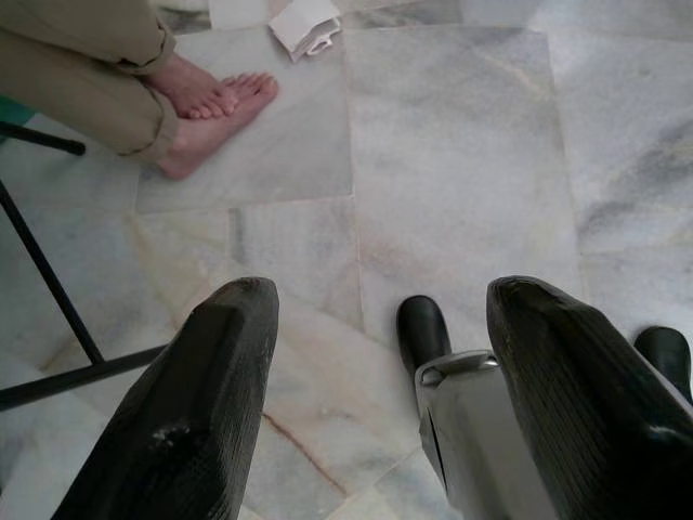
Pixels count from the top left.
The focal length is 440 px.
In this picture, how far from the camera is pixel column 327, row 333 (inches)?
Close to 27.1 inches.
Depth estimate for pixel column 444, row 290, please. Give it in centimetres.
67.7 centimetres from the camera.
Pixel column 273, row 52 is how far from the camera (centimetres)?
The depth is 77.2 centimetres.
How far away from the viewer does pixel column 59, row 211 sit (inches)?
Depth: 32.2 inches.
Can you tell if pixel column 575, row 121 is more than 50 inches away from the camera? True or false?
False
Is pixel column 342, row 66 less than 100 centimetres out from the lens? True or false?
True
